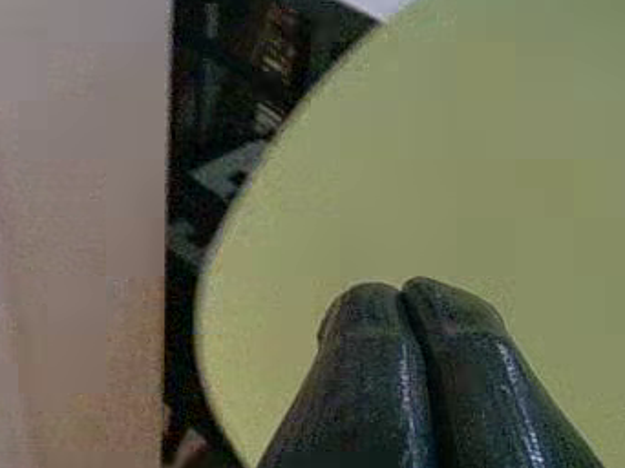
the spot at pixel (360, 417) vs the spot at pixel (136, 289) farther: The spot at pixel (136, 289)
the spot at pixel (503, 375) distance from viewpoint: 71mm
distance camera to the spot at pixel (143, 75): 379mm
camera-to-spot at pixel (265, 178) distance: 286mm
